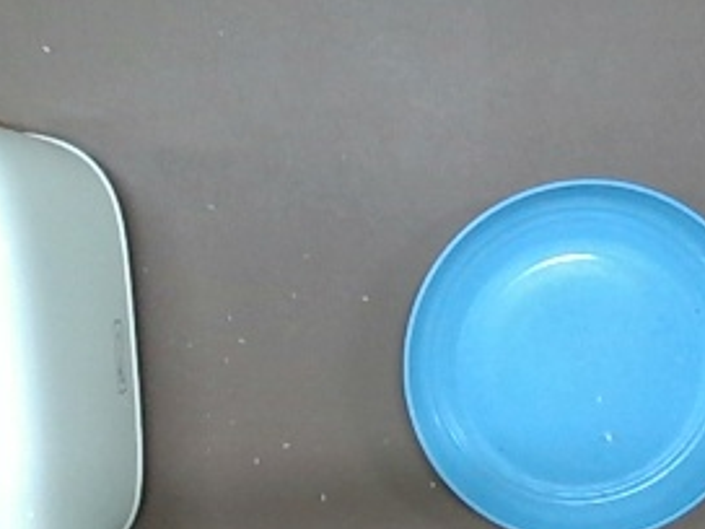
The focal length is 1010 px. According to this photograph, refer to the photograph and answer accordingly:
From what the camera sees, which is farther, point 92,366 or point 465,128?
point 465,128

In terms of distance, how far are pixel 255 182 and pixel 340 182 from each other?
4.7 centimetres

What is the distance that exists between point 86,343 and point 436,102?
8.89 inches

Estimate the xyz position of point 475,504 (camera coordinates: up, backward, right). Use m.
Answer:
(-0.132, -0.539, 0.068)

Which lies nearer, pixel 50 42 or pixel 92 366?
pixel 92 366

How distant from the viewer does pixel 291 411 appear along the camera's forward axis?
22.26 inches

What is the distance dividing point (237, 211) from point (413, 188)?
9.7 centimetres

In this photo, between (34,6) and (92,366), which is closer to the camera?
(92,366)

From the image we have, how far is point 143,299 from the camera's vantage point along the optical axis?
56.9 cm

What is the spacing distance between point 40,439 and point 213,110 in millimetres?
219

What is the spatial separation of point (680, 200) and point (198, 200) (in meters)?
0.265

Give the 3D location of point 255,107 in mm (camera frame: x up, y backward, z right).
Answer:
(83, -564, -51)

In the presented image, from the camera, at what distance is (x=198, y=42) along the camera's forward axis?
565 millimetres

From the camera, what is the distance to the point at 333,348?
22.20 inches

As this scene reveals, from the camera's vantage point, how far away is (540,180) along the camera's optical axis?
0.557 meters

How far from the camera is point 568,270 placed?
0.549 m

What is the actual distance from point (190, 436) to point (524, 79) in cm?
27.1

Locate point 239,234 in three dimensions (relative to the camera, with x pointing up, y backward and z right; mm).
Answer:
(15, -566, -61)

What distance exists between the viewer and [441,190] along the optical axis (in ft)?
1.836

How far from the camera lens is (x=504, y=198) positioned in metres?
0.558

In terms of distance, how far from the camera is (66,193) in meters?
0.482
